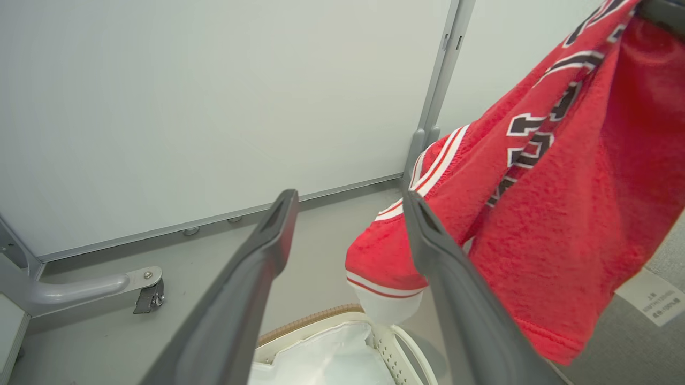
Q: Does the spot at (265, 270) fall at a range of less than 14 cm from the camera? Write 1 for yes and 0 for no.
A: 1
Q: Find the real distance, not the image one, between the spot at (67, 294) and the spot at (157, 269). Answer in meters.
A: About 0.141 m apart.
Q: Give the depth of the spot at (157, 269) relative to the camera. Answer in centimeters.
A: 51.0 cm from the camera.
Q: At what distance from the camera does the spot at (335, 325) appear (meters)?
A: Looks like 0.412 m.
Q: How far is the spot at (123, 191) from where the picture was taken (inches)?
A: About 19.8 in.
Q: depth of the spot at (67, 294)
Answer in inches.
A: Approximately 16.7 in.
